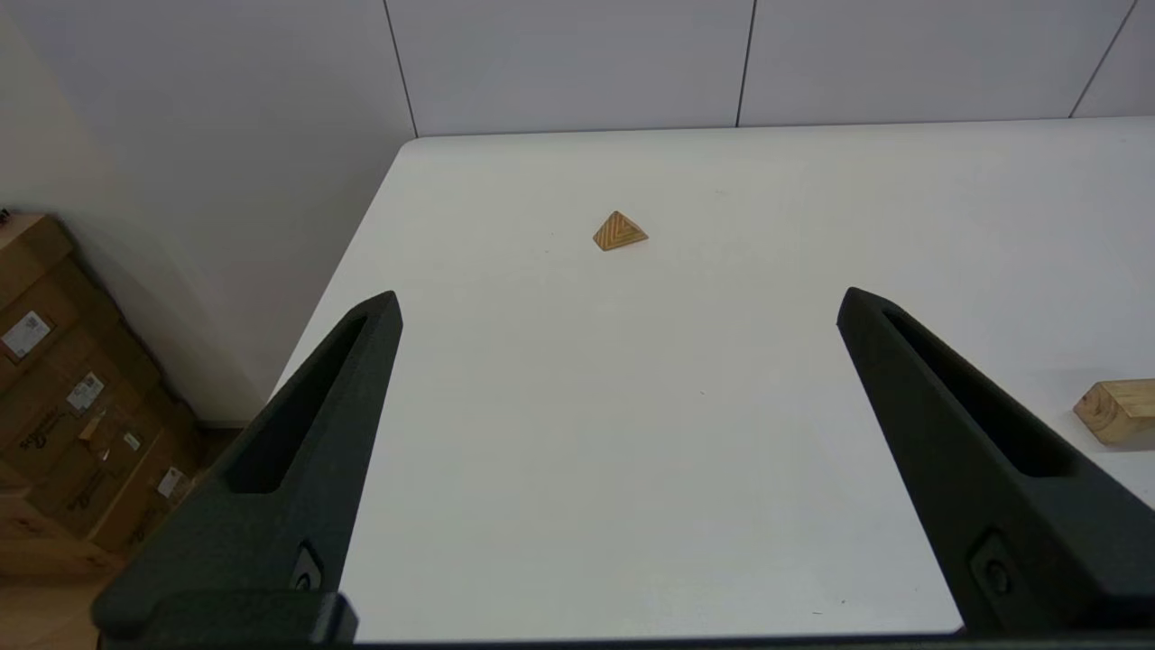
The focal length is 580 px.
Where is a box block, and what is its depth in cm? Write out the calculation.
Location: (1115, 411)
Opposite edges: (1113, 380), (1115, 443)
Apparent span = √((1115 - 1113)² + (443 - 380)²) = 63 px
Physical span ≈ 4.0 cm
Depth = focal length × physical span / apparent span = 580 × 4.0 / 63 = 36.8 cm
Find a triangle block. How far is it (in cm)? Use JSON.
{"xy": [619, 232], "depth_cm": 55.2}
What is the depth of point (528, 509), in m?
0.350
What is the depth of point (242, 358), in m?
1.037
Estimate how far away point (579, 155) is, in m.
0.671
